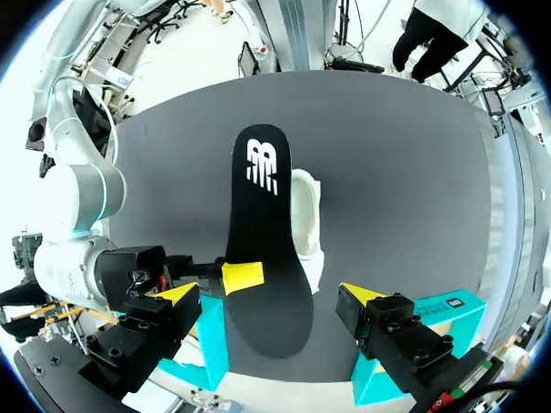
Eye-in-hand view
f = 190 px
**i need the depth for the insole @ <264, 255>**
176 millimeters

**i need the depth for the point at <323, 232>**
446 millimeters

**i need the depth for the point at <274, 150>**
187 millimeters

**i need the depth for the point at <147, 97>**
1546 millimeters

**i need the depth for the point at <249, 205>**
179 millimeters

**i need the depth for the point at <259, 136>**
190 millimeters

